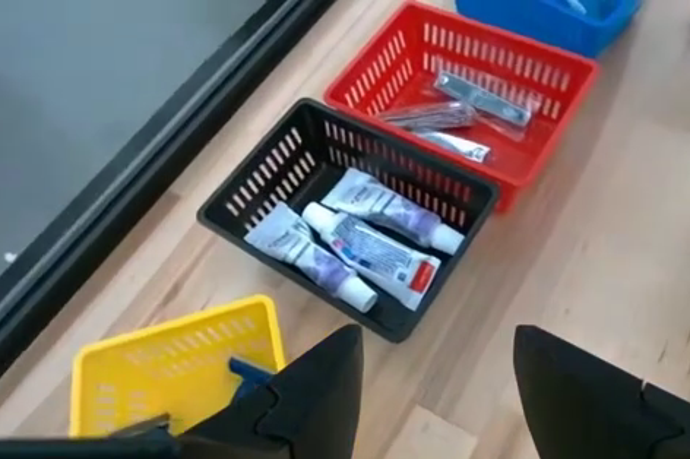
To centre the yellow basket at (152, 372) in a zoomed-in view, which direction should the view window pan, right or left?
left

To set a cup down right next to the yellow basket at (152, 372), which side of the image should it go on, left or right?
left

If a hook dragged the blue basket at (581, 27) horizontally until it lined up with the picture's centre, would it move right or left?
left

